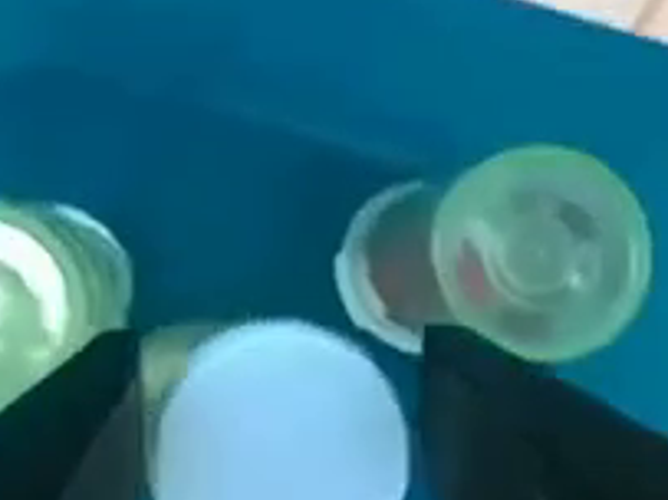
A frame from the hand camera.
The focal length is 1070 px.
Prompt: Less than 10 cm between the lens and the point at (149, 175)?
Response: No.

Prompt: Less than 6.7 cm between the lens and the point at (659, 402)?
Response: No.

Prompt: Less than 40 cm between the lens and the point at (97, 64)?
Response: Yes.

